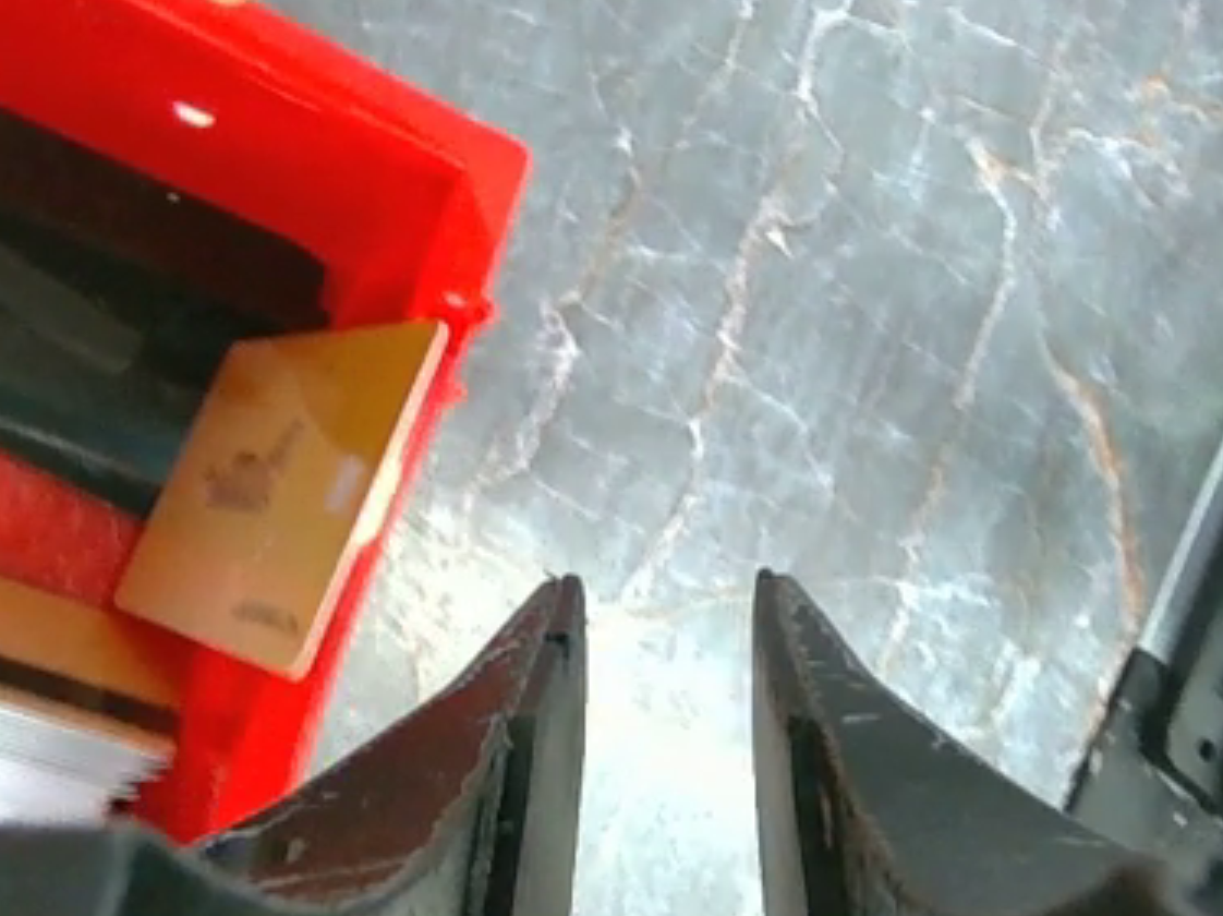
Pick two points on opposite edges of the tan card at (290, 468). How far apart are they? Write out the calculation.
True span ≈ 5.5 cm
Opposite edges: (207, 647), (357, 328)
Span in pixels = √((357 − 207)² + (647 − 328)²) = 353 px
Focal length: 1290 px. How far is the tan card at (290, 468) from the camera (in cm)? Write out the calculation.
Depth = focal length × true span ÷ span in pixels = 1290 × 5.5 ÷ 353 = 20.1 cm
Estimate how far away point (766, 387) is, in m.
0.314
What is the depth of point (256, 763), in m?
0.182
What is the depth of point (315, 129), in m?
0.204
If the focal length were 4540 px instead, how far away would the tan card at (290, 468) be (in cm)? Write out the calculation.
Depth = focal length × true span ÷ span in pixels = 4540 × 5.5 ÷ 353 = 70.7 cm
